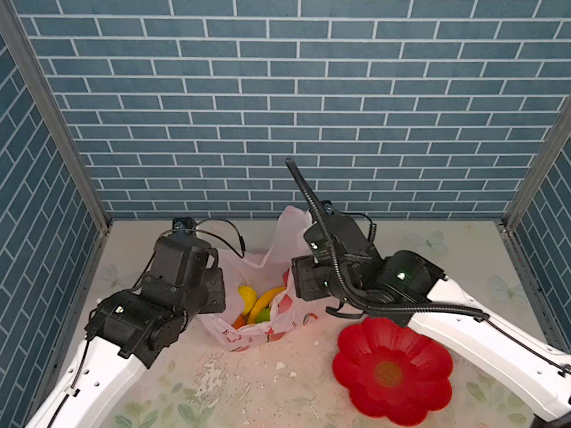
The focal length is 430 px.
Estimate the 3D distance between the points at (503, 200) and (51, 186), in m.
1.201
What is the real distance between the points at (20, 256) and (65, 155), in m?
0.310
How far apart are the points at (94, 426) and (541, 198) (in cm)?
116.4
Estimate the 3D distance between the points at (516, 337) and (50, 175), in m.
1.026
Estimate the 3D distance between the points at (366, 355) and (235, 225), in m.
0.493
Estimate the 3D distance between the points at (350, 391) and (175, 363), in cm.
38.8
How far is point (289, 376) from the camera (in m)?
0.937
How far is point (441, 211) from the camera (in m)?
1.261
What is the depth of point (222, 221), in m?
0.636
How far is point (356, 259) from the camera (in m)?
0.530
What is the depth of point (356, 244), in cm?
53.5
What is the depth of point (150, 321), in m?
0.472
